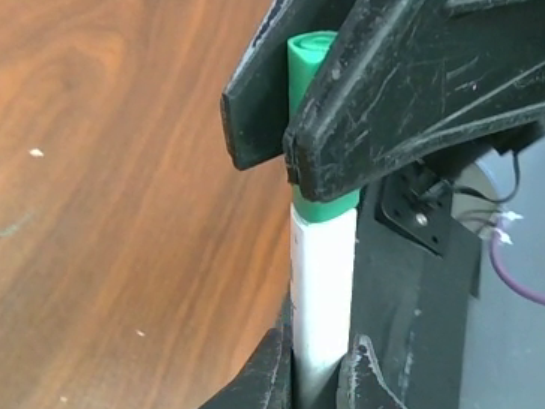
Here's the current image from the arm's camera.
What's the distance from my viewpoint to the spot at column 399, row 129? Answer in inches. 3.7in
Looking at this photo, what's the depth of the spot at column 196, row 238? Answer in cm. 35.4cm
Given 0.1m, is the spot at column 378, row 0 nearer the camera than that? Yep
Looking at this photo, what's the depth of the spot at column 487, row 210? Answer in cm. 52.4cm
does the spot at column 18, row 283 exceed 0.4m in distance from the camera Nope
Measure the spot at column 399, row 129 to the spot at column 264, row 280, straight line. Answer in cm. 27.6cm
